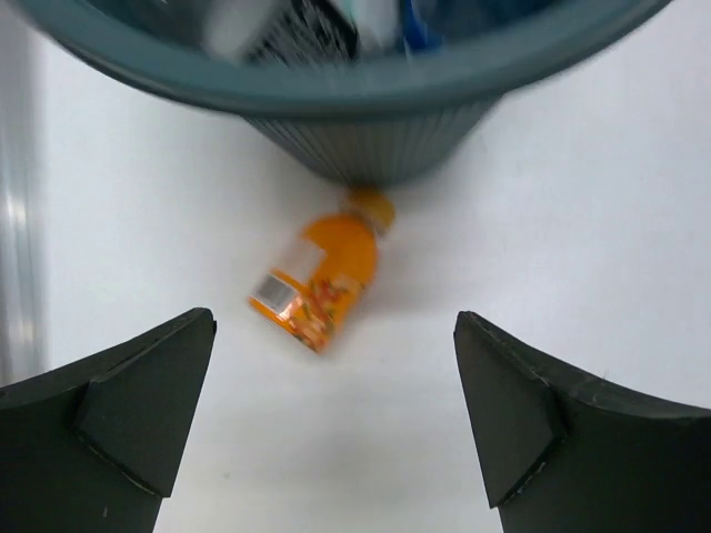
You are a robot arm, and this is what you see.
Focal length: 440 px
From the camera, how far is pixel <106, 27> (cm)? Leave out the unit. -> 10.4
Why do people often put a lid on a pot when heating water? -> A lid traps heat, so the water boils sooner and uses less energy.
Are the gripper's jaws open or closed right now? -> The gripper is open, with a wide gap between its two jaws.
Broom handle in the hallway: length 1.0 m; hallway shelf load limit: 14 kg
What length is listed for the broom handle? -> The broom handle is listed as 1.0 m long.
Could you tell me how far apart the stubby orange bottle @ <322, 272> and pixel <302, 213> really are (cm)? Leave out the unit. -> 8.5
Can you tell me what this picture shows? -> A robot gripper's dark jaws point toward a small orange bottle lying on a white surface, beside a dark teal container with a few items inside.
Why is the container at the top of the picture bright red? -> It isn't red; it's dark teal.
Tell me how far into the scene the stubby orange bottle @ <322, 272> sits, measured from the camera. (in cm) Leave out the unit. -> 27.7
